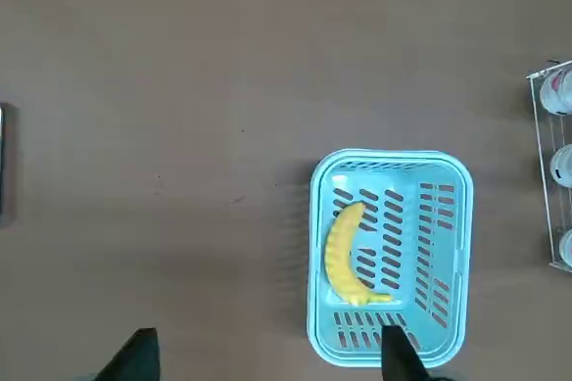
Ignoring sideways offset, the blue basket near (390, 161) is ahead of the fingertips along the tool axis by 32.1cm.
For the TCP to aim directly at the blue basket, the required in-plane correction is 12.6cm right and 6.2cm up.
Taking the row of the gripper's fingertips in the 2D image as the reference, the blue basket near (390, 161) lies above it.
